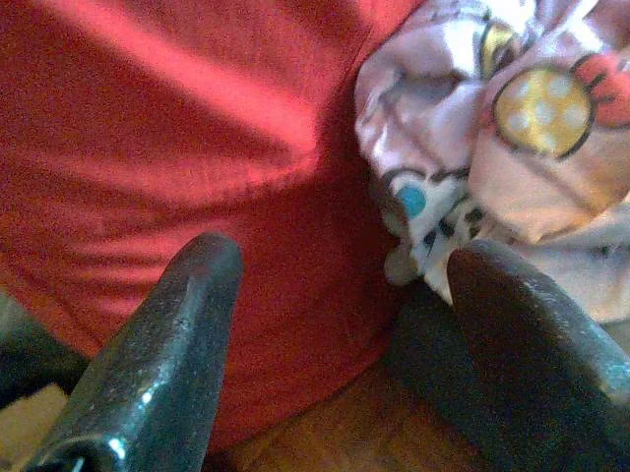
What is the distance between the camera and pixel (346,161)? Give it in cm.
34.2 cm
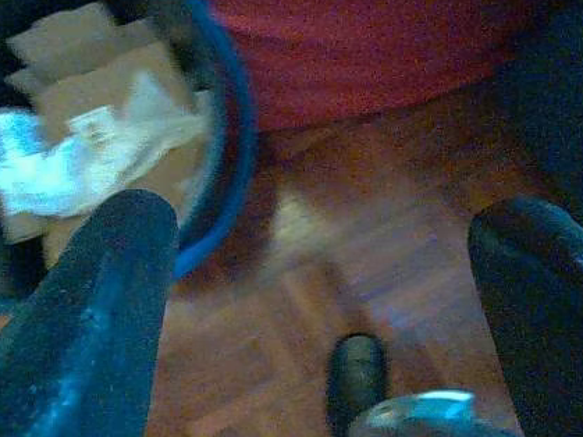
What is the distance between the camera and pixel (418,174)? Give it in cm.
65.4 cm
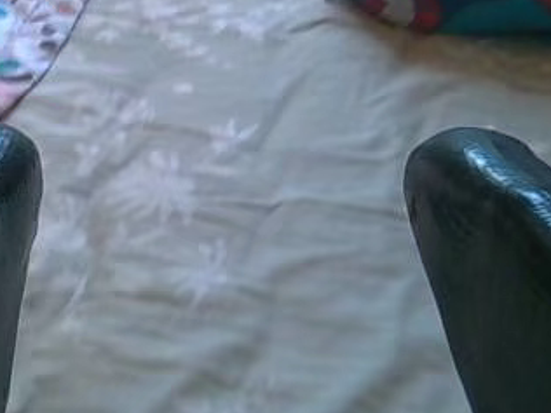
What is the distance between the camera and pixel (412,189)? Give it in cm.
10.7 cm
